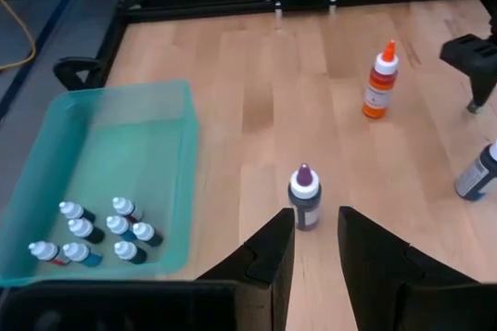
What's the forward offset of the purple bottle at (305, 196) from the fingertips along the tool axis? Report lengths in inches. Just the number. 6.5
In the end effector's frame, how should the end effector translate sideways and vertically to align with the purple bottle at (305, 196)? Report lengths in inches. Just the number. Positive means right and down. [0.1, 2.7]
